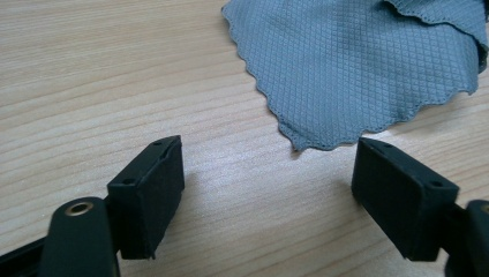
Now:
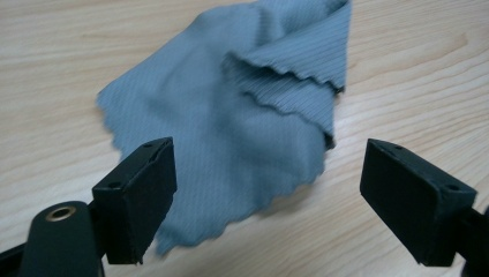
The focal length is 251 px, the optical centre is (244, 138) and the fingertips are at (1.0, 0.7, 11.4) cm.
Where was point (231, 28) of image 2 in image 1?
out of view
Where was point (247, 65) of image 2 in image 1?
out of view
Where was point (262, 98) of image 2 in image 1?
[403, 9]
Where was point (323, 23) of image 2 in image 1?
out of view
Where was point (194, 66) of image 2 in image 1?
out of view
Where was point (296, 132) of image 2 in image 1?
[447, 43]
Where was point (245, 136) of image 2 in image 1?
[379, 51]
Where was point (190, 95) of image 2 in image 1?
[313, 14]
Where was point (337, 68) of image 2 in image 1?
out of view
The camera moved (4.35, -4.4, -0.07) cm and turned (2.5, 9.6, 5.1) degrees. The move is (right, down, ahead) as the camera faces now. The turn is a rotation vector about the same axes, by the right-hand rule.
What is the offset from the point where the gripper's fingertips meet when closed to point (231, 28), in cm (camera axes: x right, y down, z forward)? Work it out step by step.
In image 1: out of view, so can't triangulate
Depth by eye ≈ 18.1 cm
Right of the camera = (x - centre x) · depth / focal length = (231 - 244) · 18.1 / 251 = -0.9 cm
Down from the camera = (y - centre y) · depth / focal length = (28 - 138) · 18.1 / 251 = -7.9 cm
From the fingertips = (right, down, depth) - fingertips = (-0.9, -7.9, 18.1) - (1.0, 0.7, 11.4) = (-1.9, -8.6, 6.7) cm
Between the fingers? no
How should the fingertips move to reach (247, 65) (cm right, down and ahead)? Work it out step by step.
In image 1: out of view, so can't triangulate
Depth by eye ≈ 15.4 cm
Right of the camera = (x - centre x) · depth / focal length = (247 - 244) · 15.4 / 251 = 0.2 cm
Down from the camera = (y - centre y) · depth / focal length = (65 - 138) · 15.4 / 251 = -4.5 cm
From the fingertips = (right, down, depth) - fingertips = (0.2, -4.5, 15.4) - (1.0, 0.7, 11.4) = (-0.8, -5.2, 4.0) cm
Between the fingers? no
